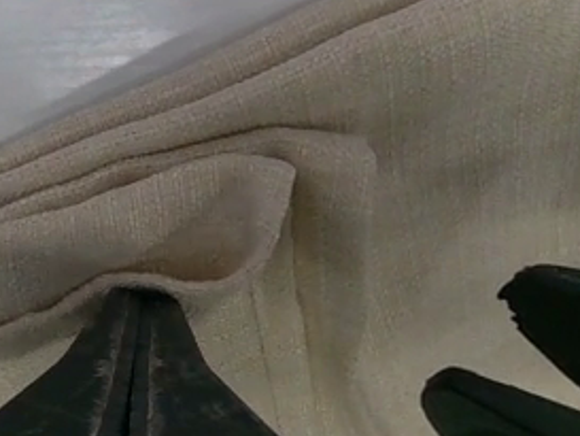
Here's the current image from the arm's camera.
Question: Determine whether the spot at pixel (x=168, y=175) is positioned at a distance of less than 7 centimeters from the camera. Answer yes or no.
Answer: no

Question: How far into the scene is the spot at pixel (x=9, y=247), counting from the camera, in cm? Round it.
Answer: 13 centimeters

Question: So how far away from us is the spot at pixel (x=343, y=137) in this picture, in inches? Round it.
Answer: 6 inches

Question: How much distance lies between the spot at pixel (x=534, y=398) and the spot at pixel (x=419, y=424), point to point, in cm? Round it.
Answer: 9 centimeters

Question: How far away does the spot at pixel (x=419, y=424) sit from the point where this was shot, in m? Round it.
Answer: 0.22 meters

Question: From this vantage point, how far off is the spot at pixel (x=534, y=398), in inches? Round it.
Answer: 5 inches

